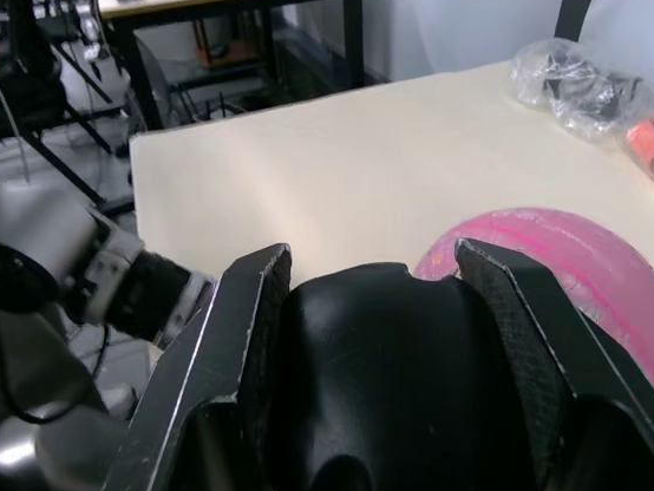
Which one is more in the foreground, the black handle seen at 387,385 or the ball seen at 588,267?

black handle

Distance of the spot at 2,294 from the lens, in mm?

297

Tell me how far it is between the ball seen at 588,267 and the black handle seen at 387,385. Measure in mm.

240

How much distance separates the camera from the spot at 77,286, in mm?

308

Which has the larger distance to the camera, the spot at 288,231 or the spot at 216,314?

spot at 288,231

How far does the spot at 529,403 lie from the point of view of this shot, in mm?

67

